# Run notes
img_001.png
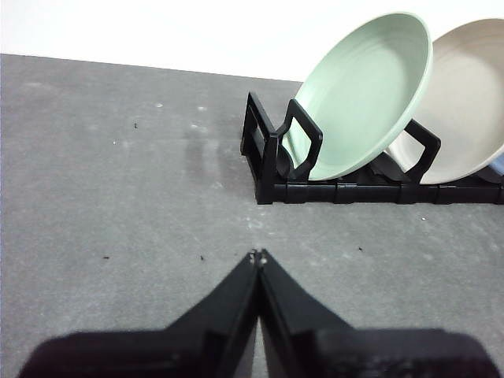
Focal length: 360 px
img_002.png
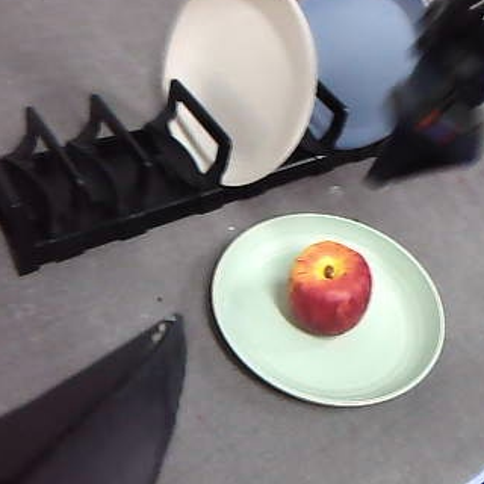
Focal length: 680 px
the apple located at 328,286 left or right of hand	left
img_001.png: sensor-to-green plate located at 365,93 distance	0.399 metres
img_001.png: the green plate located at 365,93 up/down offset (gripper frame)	up by 0.032 metres
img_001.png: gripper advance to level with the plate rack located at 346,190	0.248 metres
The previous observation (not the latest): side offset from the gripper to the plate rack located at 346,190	right by 0.096 metres
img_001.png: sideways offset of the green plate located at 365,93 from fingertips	right by 0.120 metres
